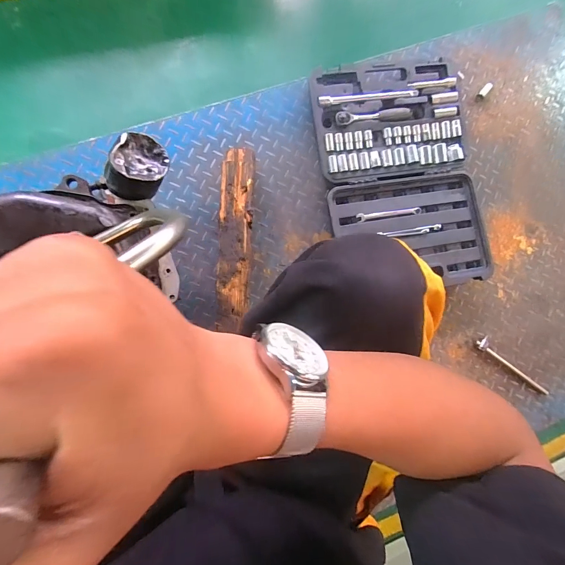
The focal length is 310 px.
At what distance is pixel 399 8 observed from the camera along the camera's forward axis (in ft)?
4.771

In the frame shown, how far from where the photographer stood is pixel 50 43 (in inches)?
55.76

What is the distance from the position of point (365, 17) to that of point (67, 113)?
1.504m

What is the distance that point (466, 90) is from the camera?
0.806 meters

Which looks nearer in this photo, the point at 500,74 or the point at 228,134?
the point at 228,134

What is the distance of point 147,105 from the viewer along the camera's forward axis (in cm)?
154.0

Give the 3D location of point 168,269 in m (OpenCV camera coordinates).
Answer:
(-0.166, -0.018, 0.445)

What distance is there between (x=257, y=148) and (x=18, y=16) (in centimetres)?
151.7

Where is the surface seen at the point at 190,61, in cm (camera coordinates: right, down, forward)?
(-44.4, -106.5, 148.4)

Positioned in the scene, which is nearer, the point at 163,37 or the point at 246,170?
the point at 246,170

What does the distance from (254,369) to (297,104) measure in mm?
772

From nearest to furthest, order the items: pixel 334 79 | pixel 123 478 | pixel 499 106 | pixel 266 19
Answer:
pixel 123 478 → pixel 334 79 → pixel 499 106 → pixel 266 19

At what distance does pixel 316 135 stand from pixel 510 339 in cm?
72.8

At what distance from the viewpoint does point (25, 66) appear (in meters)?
1.419

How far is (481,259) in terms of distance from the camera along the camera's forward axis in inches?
29.75

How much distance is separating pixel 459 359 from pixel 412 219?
1.260 feet

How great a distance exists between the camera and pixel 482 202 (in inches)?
32.18

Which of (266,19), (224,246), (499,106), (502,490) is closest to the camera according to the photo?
(502,490)

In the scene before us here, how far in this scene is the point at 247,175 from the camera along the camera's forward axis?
65.4 cm

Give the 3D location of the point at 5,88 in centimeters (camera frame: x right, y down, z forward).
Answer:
(-128.1, -89.9, 142.2)

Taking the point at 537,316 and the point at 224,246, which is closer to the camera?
the point at 224,246

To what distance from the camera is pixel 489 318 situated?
0.812 metres

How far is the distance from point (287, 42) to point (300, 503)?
5.886 ft
